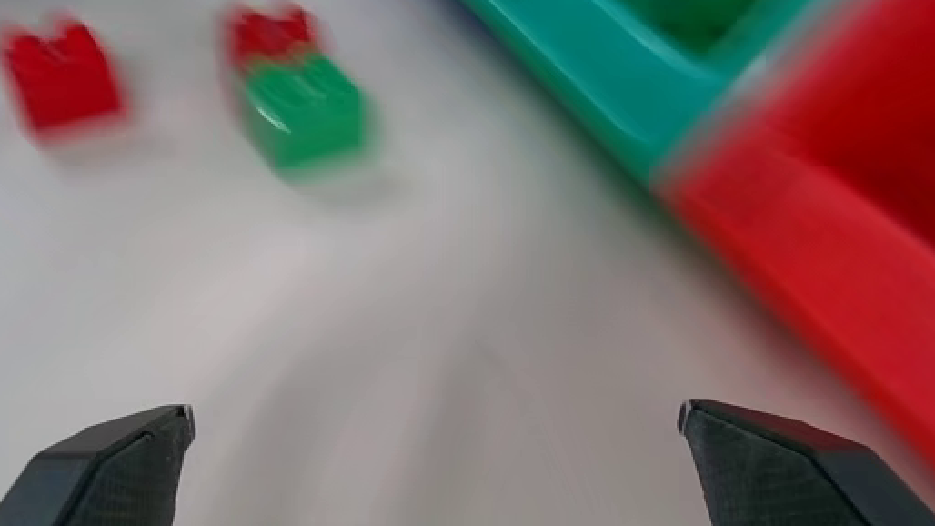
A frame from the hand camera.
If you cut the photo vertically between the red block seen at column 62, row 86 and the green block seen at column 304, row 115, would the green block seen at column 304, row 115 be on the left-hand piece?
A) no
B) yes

A

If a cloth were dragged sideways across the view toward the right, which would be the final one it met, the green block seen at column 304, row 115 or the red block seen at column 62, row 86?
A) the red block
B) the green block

B

